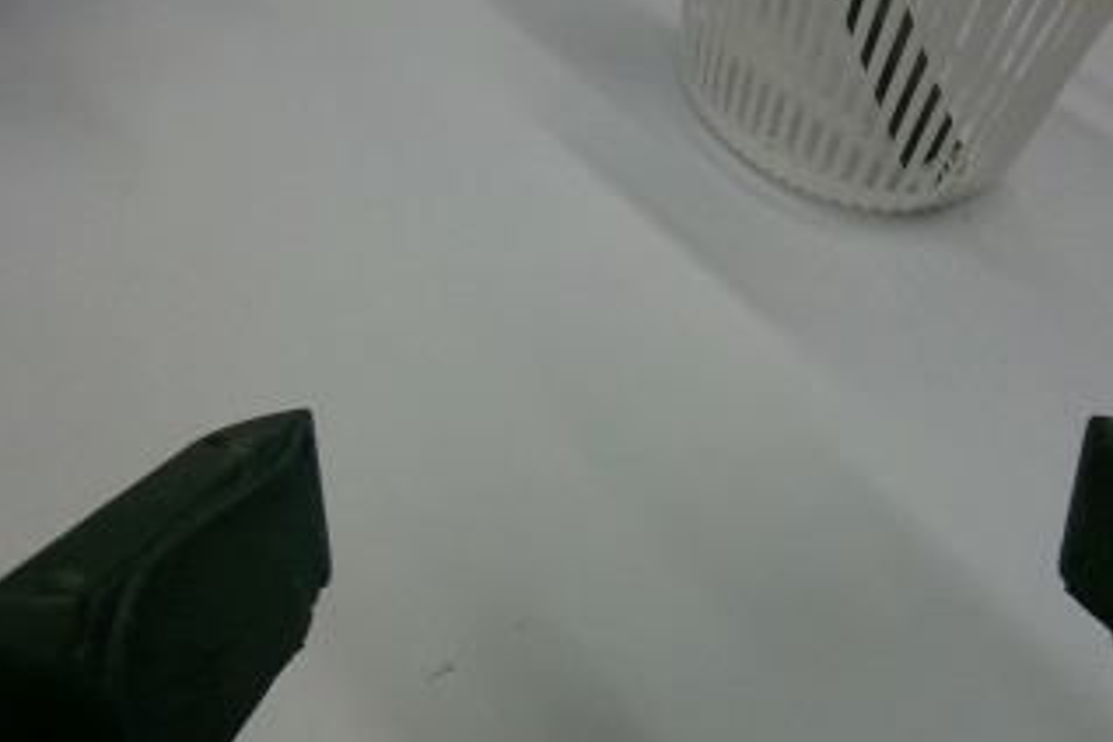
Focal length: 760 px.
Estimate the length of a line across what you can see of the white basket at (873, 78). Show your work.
Real span ≈ 11.4 cm
Edge pixels: (691, 91), (1055, 91)
Apparent span = 1055 - 691 = 364 px
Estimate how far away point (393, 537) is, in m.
0.180
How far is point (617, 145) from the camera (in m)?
0.267
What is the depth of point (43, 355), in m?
0.203
